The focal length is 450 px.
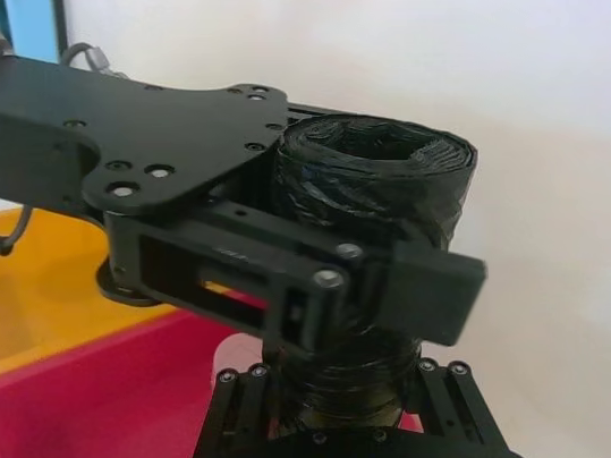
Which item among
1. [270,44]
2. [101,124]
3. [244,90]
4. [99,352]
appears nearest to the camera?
[101,124]

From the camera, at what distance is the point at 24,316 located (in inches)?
16.11

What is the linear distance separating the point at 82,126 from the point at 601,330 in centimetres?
23.7

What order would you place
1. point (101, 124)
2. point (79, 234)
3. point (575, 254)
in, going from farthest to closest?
point (79, 234) → point (575, 254) → point (101, 124)

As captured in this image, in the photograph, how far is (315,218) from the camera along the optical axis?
0.098 m

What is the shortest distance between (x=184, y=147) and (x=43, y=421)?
31.2 centimetres

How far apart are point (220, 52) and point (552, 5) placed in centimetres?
30.7

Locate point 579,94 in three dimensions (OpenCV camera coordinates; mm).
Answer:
(125, -61, 198)

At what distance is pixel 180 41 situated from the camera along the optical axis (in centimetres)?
48.7

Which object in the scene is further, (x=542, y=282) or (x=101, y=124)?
(x=542, y=282)

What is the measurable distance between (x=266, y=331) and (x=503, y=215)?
19.0 cm

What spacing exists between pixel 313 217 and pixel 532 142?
170 mm

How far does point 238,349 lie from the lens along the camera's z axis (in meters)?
0.323

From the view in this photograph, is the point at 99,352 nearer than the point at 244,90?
No

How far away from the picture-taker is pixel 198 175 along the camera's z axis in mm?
93

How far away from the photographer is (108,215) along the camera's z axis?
8.2 centimetres

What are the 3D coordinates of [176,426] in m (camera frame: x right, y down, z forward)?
(-0.101, 0.156, 0.350)

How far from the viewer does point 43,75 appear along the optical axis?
13.1cm

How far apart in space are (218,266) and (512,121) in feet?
0.645

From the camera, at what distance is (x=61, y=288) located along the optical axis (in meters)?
0.444

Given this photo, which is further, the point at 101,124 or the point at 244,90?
the point at 244,90

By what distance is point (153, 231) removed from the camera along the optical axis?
0.082 meters

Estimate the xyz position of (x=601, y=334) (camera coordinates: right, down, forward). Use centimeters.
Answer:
(14.6, 5.3, 21.3)
